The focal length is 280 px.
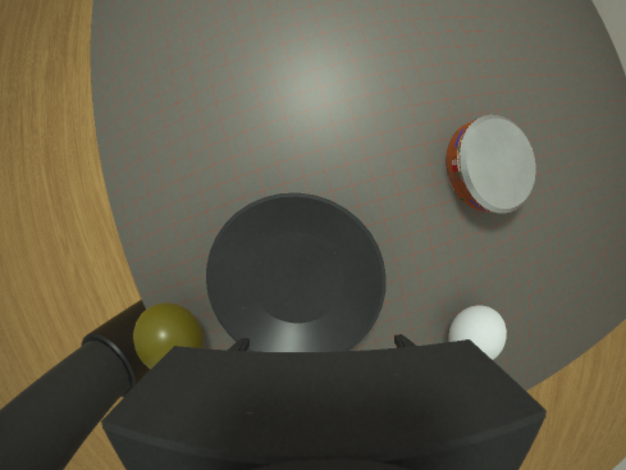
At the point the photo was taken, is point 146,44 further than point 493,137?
Yes

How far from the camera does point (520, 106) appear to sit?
0.703 feet

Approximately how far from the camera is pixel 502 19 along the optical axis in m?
0.199

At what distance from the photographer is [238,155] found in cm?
23.0

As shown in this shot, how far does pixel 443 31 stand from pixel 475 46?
0.121 feet

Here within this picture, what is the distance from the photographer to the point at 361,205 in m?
0.234

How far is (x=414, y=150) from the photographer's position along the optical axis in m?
0.226

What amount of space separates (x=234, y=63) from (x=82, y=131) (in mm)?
1106

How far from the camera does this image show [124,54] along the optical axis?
216mm

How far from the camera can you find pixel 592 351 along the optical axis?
91.5cm

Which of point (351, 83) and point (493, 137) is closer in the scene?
point (493, 137)

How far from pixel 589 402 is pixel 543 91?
218.2cm

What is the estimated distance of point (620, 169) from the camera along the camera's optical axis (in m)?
0.214

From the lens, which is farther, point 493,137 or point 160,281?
point 160,281

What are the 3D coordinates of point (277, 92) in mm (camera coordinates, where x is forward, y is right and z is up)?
(222, -32, 123)

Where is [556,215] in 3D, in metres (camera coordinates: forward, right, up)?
(0.228, 0.267, 0.024)

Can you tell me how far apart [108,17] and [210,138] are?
9.77 inches
